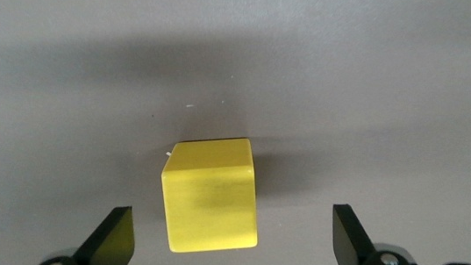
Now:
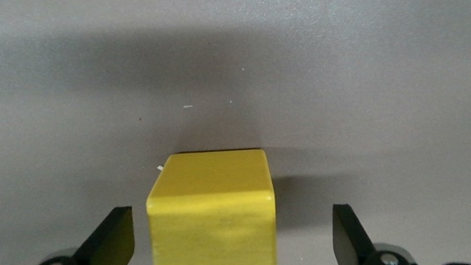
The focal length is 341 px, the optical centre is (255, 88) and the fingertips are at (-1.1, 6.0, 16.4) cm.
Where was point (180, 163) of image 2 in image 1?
[184, 150]
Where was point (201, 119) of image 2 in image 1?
[199, 115]
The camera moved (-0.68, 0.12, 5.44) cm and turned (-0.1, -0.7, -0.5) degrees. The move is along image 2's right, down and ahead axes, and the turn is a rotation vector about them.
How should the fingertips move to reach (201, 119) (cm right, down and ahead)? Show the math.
Match in image 1: (199, 115)
Lens distortion: small
With the camera's turn undone = (199, 115) rotated by (0.1, 0.7, 0.5) degrees = (203, 114)
Disparity in y = 114 - 119 = -5 px, too small to triangulate
Estimated depth: about 17.8 cm
Right of the camera = (x - centre x) * depth / focal length = (201 - 255) * 17.8 / 341 = -2.8 cm
Down from the camera = (y - centre y) * depth / focal length = (119 - 88) * 17.8 / 341 = 1.6 cm
From the fingertips = (right, down, depth) - fingertips = (-2.8, 1.6, 17.8) - (-1.1, 6.0, 16.4) = (-1.7, -4.4, 1.4) cm
If I closed now, would that point be between the fingertips? no
